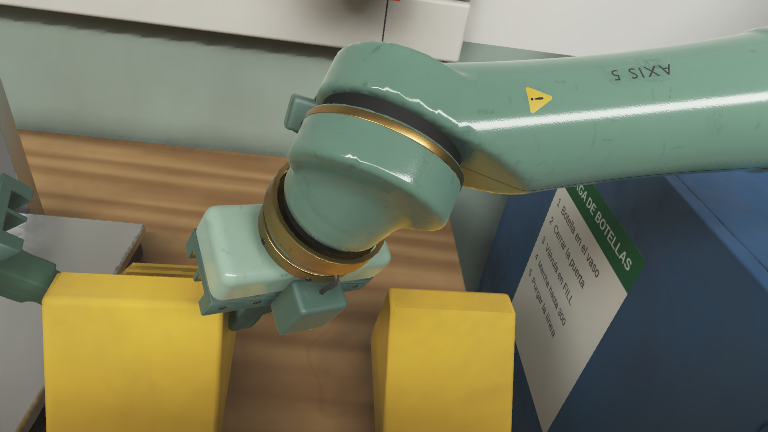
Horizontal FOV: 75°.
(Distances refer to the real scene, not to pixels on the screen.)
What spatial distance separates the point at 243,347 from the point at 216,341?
178mm

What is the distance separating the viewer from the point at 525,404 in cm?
70.0

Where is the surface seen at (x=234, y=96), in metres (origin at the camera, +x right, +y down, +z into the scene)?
(-0.229, -0.183, 0.760)

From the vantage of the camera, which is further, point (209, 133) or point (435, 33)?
point (209, 133)

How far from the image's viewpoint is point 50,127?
78.3 centimetres

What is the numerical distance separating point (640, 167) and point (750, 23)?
2.262 ft

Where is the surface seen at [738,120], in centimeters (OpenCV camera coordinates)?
(15.1, -4.1, 21.2)

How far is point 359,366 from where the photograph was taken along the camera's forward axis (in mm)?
503

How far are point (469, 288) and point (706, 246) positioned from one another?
2.093 feet

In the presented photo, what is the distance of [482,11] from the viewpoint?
27.39 inches

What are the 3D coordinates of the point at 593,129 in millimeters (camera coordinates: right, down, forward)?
(88, -36, 208)

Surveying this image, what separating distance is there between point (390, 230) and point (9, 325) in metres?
0.39

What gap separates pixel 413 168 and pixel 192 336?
0.22 metres

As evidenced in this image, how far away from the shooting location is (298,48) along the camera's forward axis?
71.9 centimetres

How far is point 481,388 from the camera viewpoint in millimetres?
415

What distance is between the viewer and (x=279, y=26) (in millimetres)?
658

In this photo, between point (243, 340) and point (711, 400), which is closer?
point (711, 400)

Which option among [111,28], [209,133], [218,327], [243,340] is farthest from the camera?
[209,133]

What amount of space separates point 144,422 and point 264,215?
0.19 m

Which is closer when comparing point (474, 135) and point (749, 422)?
point (474, 135)

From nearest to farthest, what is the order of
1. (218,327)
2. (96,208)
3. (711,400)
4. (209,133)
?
(218,327), (711,400), (96,208), (209,133)

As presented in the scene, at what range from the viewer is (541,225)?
0.70 metres

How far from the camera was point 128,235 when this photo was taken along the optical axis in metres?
0.55
